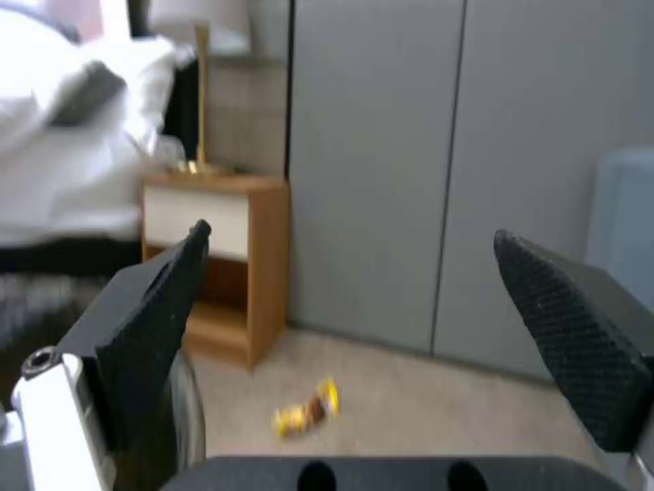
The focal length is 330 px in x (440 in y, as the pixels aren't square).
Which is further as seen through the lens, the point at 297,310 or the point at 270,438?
the point at 297,310

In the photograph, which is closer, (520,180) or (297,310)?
(520,180)

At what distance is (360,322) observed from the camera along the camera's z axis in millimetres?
1188

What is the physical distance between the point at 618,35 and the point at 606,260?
1.493 feet

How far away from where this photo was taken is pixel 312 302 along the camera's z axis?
1227mm

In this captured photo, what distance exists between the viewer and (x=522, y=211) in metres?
0.982

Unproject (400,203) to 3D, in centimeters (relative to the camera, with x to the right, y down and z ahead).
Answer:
(23.5, -10.3, 108.2)

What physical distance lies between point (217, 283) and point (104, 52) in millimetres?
698

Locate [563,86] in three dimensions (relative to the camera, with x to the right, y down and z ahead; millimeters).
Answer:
(652, -331, 912)

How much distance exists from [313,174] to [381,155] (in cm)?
23.8

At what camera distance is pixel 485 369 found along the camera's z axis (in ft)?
3.569

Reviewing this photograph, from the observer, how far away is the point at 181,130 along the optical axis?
49.06 inches

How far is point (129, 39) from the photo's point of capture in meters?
1.173

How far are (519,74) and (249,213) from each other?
817 millimetres

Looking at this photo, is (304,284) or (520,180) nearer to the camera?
(520,180)

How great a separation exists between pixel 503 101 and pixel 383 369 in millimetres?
702

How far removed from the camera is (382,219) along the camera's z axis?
1.107 meters

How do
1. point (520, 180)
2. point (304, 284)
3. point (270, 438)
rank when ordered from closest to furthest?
1. point (270, 438)
2. point (520, 180)
3. point (304, 284)

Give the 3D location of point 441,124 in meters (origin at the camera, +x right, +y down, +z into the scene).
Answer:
(0.344, -0.278, 1.012)

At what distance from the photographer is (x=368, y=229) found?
44.31 inches

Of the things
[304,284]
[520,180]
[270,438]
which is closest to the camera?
[270,438]

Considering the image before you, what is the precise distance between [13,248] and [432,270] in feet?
3.671

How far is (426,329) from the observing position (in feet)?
3.687
